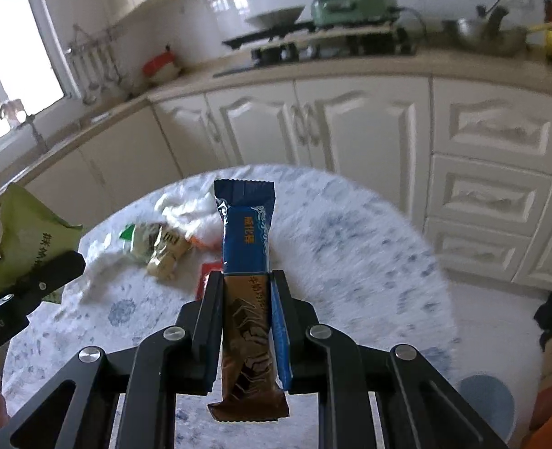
Question: Tell me how far into the scene the spot at pixel <74, 65> sits, measured from the camera. Report lengths in cm.
Answer: 112.9 centimeters

Question: Report the point-to-point distance between the round table seen at <364, 254> and the spot at pixel <196, 392>. Report lengths in cm.
Answer: 22.3 centimeters

Question: Is it more than 40 centimeters from the camera to the round table seen at <364, 254>?
Answer: No

